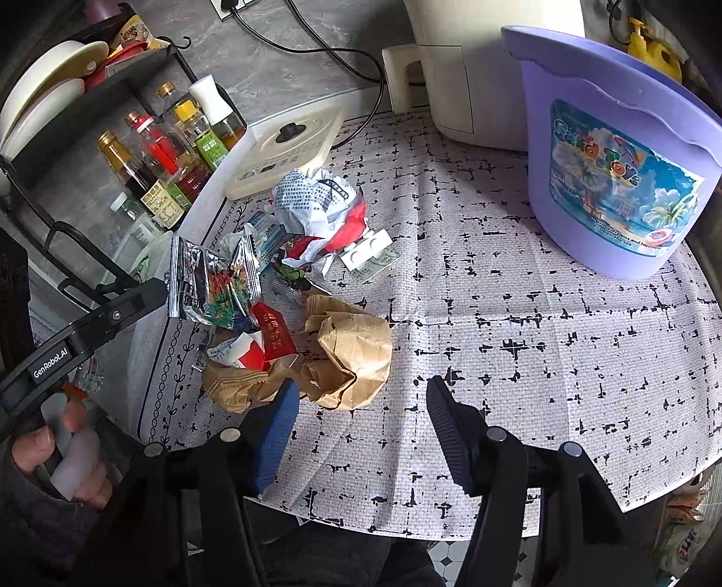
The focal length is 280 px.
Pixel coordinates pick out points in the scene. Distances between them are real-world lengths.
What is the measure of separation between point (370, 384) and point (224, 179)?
1.446 feet

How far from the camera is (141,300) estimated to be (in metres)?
0.133

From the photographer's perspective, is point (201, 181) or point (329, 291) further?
point (201, 181)

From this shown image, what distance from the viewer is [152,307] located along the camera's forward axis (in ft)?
0.465

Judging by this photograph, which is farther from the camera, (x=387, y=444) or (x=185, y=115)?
(x=185, y=115)

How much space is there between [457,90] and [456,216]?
0.494 ft

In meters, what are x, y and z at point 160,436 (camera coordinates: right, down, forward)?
(-0.207, 0.131, 0.209)

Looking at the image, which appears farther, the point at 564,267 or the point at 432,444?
the point at 564,267

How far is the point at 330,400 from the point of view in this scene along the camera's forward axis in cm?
14.5

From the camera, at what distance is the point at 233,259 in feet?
0.666

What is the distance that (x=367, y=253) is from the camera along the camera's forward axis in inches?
8.38

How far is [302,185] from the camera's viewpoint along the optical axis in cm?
17.7

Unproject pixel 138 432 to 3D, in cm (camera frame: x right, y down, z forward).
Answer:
(-25.9, 14.3, 22.0)

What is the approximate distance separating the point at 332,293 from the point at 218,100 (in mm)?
457

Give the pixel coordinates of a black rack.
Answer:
(113, 90)

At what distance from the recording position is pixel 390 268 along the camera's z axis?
0.718 ft

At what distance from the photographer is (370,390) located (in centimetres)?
16.3

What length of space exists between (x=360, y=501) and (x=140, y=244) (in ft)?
1.828
